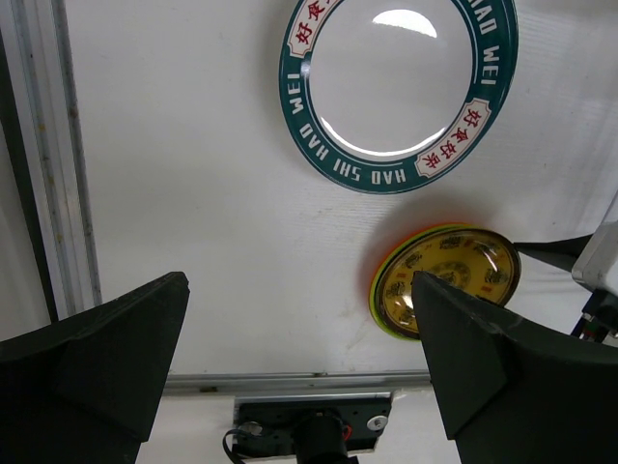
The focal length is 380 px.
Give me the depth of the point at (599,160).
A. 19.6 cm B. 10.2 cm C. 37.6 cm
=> C
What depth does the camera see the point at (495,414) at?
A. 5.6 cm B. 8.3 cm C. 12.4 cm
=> B
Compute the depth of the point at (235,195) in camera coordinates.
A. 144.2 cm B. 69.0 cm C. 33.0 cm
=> C
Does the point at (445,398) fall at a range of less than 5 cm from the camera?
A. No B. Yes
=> A
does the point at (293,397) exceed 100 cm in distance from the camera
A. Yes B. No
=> B
